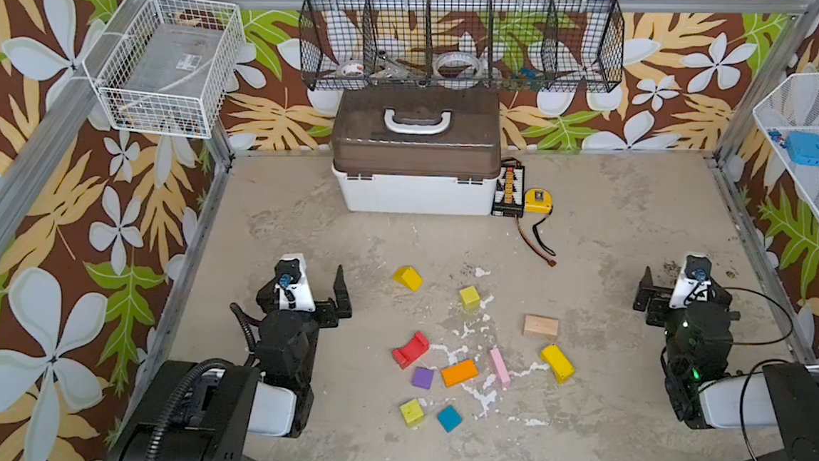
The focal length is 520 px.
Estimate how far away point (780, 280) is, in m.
1.073
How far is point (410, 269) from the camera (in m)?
1.008
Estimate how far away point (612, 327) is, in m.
0.958
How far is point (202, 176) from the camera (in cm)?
119.4
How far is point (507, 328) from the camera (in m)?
0.952
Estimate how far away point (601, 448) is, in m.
0.827
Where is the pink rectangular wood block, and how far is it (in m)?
(502, 376), 0.876 m
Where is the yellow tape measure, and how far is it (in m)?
(540, 201), 1.111 m
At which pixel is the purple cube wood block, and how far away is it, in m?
(423, 377), 0.898 m
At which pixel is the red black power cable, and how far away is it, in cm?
(546, 250), 105.6 cm
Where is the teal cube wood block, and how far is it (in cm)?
(449, 418), 85.5 cm
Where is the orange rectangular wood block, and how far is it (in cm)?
(462, 372), 89.8 cm
